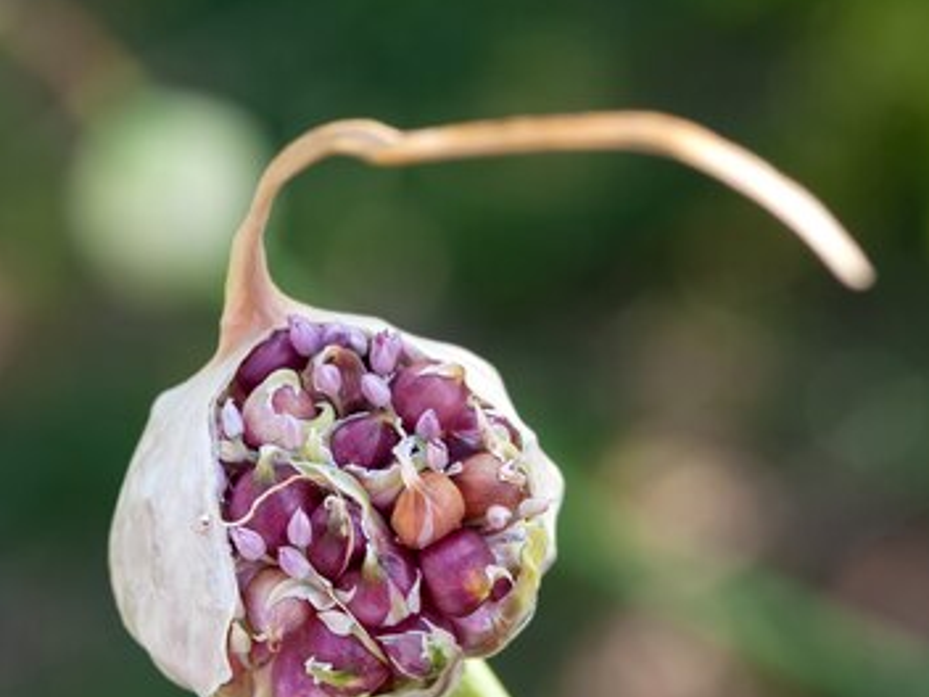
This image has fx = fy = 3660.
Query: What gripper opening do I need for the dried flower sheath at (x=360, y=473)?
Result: 0.035m or so.
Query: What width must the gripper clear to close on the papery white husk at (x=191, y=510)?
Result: Close to 0.038m.
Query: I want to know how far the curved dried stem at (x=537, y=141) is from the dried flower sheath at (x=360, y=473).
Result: Just about 0.032m.
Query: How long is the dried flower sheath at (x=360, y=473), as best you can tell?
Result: Roughly 0.064m.
